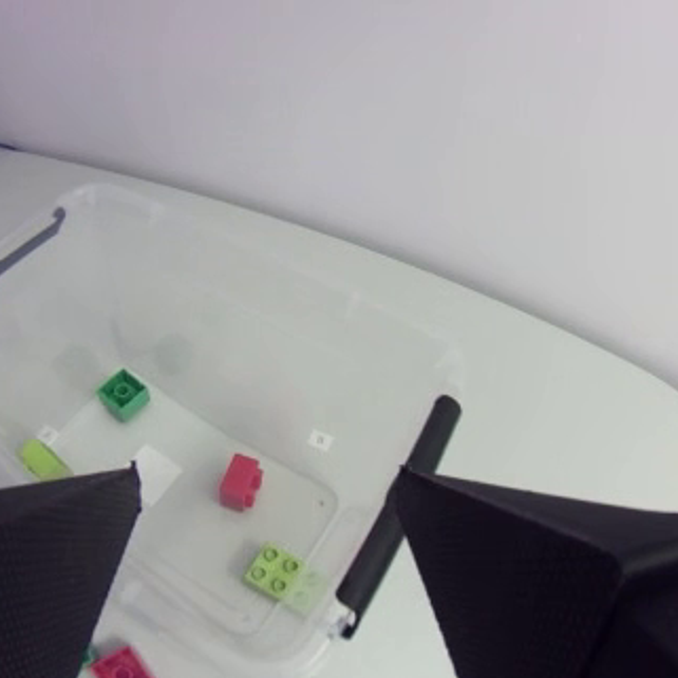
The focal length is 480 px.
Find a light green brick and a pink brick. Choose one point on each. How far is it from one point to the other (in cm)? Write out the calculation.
Light green brick: at (284, 571), depth ≈ 30.2 cm
Pink brick: at (241, 484), depth ≈ 33.1 cm
Difference in the image plane ≈ 6.2 cm
Depth difference = 33.1 - 30.2 = 2.9 cm
Distance = sqrt(difference in the image plane^2 + depth difference^2) = sqrt(6.2^2 + 2.9^2) = 6.8 cm
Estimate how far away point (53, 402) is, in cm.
36.5
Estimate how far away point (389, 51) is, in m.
0.390
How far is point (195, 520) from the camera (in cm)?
34.3
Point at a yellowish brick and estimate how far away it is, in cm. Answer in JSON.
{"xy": [45, 453], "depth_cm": 33.0}
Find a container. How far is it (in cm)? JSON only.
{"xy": [254, 298], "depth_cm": 28.9}
